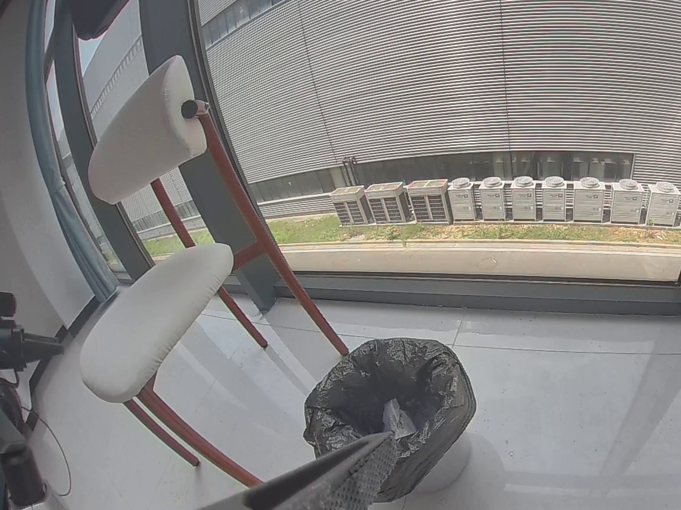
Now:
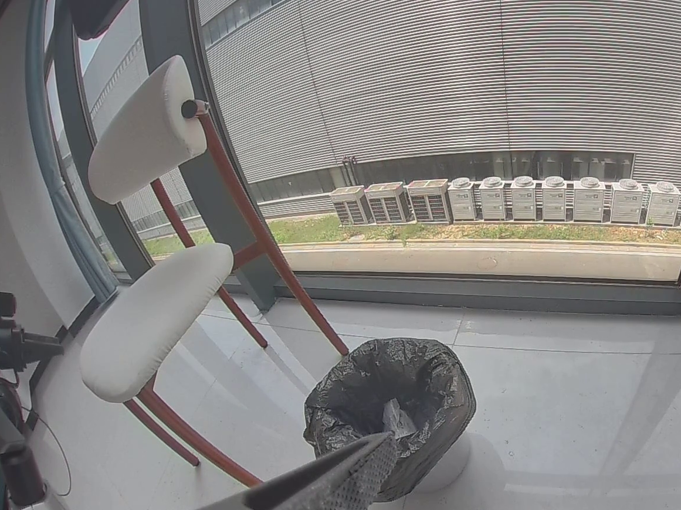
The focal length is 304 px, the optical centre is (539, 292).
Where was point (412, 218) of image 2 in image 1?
[412, 218]
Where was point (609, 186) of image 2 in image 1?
[608, 186]
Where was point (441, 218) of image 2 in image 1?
[442, 218]
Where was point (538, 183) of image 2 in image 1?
[538, 183]
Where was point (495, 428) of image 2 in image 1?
[495, 428]
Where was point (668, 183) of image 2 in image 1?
[667, 183]
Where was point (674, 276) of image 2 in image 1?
[673, 276]
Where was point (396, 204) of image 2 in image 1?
[396, 205]
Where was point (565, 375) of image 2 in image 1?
[565, 375]
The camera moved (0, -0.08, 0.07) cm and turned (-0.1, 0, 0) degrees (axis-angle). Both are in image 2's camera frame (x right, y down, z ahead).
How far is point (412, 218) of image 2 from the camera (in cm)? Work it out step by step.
Same point in image 1: (412, 218)
Lens distortion: too large to triangulate
Depth by eye ≈ 80.5 cm
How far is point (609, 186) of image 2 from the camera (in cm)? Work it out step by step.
Same point in image 1: (608, 186)
Lens distortion: small
With the camera's turn undone = (608, 186) rotated by (0.1, 0, 0) degrees = (608, 185)
Disparity in x = 608 − 609 = -1 px, too small to triangulate
Depth by eye ≈ 70.5 cm
